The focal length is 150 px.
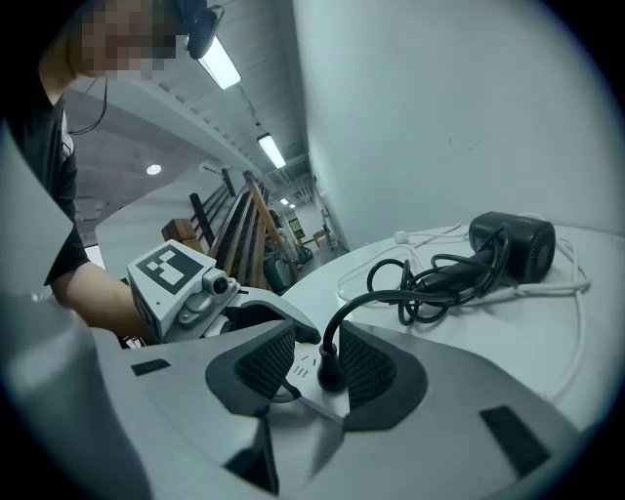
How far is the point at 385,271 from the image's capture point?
0.285 metres

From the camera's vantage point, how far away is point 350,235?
226.4 centimetres

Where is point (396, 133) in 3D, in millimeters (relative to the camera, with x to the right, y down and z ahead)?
(319, -448, 432)

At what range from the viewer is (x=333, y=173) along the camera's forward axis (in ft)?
5.295

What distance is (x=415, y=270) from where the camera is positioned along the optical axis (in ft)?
0.780

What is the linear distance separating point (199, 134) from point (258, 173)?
1698 mm

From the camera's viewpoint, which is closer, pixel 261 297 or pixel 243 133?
pixel 261 297

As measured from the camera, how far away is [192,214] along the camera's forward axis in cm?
249.1

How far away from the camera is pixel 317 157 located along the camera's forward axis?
200.5cm

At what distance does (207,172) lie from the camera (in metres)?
3.174

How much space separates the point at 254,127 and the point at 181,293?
253.8 cm

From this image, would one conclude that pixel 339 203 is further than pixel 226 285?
Yes

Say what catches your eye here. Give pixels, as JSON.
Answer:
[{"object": "plug", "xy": [330, 367]}]

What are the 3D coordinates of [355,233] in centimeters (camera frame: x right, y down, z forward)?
(55.2, -21.3, 187.4)

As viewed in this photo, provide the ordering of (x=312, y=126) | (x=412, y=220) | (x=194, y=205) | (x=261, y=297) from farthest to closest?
1. (x=194, y=205)
2. (x=312, y=126)
3. (x=412, y=220)
4. (x=261, y=297)

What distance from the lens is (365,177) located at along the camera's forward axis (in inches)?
35.54

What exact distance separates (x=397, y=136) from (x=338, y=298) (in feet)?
2.031

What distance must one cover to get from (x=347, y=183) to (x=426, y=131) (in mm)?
1057
